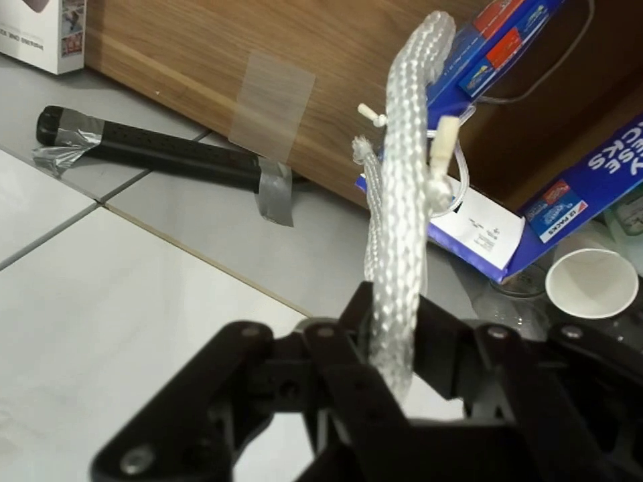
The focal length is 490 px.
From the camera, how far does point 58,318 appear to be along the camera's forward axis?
1.284 ft

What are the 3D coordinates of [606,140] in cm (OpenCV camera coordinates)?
(25.9, -9.2, 46.5)

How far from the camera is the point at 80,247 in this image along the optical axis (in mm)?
460

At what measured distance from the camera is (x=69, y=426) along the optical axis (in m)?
0.333

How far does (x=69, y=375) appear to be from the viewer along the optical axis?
1.178 ft

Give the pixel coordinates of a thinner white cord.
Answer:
(461, 178)

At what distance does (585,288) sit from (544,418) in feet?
1.872

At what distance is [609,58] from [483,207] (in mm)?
237

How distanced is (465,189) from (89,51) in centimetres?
56.6

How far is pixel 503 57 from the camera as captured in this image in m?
0.397

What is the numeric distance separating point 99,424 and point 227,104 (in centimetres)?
46.8

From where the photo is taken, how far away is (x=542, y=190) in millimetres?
503

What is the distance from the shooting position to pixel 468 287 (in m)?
0.701

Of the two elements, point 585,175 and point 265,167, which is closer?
point 585,175

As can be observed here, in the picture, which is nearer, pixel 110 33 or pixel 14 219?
pixel 14 219

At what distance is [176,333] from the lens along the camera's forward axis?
0.432m

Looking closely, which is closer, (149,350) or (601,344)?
(601,344)

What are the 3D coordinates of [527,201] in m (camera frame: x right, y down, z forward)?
(0.209, -0.040, 0.515)
